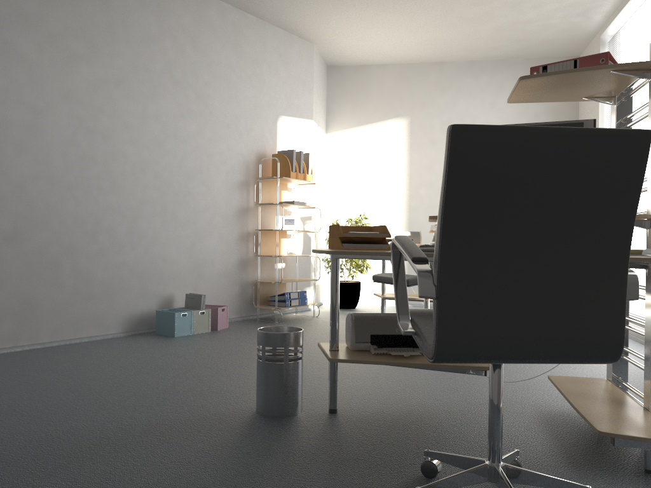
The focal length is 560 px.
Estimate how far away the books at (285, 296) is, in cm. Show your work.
Opposite edges: (269, 298), (306, 294)
Real size ≈ 37.3 cm
Size in pixels = √((306 - 269)² + (298 - 294)²) = 37 px
Depth = focal length · real size / size in pixels = 560 · 37.3 / 37 = 564.5 cm
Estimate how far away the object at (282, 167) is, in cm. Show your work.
Opposite edges: (271, 173), (296, 173)
Real size ≈ 24.6 cm
Size in pixels = 296 - 271 = 25 px
Depth = focal length · real size / size in pixels = 560 · 24.6 / 25 = 551.0 cm
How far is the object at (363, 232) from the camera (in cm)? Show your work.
Opposite edges: (329, 231), (388, 231)
Real size ≈ 28.1 cm
Size in pixels = 388 - 329 = 59 px
Depth = focal length · real size / size in pixels = 560 · 28.1 / 59 = 266.7 cm
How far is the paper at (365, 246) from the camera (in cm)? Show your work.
Opposite edges: (342, 246), (390, 247)
Real size ≈ 22.5 cm
Size in pixels = √((390 - 342)² + (247 - 246)²) = 48 px
Depth = focal length · real size / size in pixels = 560 · 22.5 / 48 = 262.5 cm
